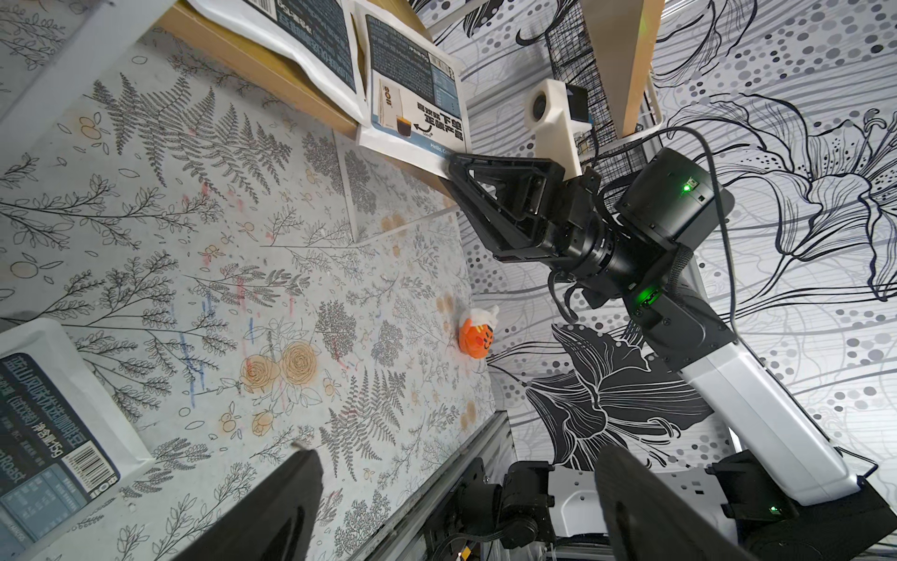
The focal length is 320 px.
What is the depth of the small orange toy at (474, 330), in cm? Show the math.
Real size: about 7.0 cm
Opposite edges: (459, 330), (493, 332)
Size in the image = sqrt((493 - 459)^2 + (332 - 330)^2) = 34 px
Depth = focal length * real size / size in the image = 320 * 7.0 / 34 = 65.9 cm
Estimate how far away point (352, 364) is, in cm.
36.5
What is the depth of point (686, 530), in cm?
6.1
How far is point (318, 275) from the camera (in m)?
0.35
